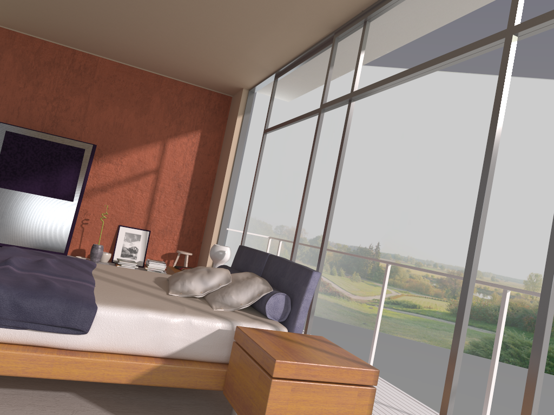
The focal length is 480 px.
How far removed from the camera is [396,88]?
23.5 m

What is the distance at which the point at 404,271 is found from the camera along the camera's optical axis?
22339 millimetres

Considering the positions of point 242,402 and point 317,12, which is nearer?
point 242,402

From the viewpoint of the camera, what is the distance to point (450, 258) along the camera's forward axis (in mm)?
21809

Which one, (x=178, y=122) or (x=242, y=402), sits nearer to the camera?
(x=242, y=402)

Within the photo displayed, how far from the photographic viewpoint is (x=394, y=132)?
23.2 metres

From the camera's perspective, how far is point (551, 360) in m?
20.1

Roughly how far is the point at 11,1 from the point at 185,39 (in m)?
2.04

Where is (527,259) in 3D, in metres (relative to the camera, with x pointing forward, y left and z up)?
(20.87, -10.88, -2.25)

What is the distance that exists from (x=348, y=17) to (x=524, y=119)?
800 inches

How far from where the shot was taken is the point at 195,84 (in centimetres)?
740

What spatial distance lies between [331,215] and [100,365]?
7.23 feet

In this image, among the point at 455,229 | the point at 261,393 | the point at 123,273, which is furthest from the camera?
the point at 455,229

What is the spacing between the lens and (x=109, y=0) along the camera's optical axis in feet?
16.2

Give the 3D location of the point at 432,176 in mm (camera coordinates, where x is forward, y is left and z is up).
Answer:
(22462, -7282, 1431)

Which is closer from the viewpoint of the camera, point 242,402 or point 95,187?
point 242,402

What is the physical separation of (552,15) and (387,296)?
21.2 m

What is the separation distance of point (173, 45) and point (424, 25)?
10.2ft

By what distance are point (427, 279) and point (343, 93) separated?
9987 mm

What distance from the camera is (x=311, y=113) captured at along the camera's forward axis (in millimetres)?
4844

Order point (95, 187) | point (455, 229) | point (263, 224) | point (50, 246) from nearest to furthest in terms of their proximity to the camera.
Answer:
point (50, 246) → point (95, 187) → point (455, 229) → point (263, 224)

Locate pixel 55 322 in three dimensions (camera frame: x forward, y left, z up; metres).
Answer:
(2.44, 1.13, -0.58)

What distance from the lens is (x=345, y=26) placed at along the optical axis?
4.42 meters
